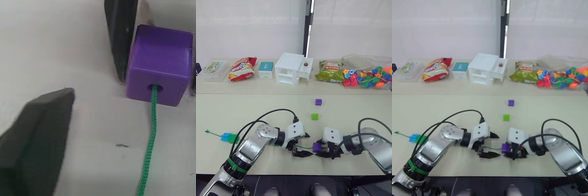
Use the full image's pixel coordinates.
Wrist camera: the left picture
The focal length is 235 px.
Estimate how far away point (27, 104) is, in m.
0.075
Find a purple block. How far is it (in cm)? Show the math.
Location: (159, 71)
Edge pixels: (129, 60), (192, 71)
Apparent size = √((192 − 129)² + (71 − 60)²) = 64 px
True size ≈ 2.8 cm
Depth = focal length × true size ÷ apparent size = 235 × 2.8 ÷ 64 = 10.3 cm
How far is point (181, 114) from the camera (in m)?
0.121
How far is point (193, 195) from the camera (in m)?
0.099
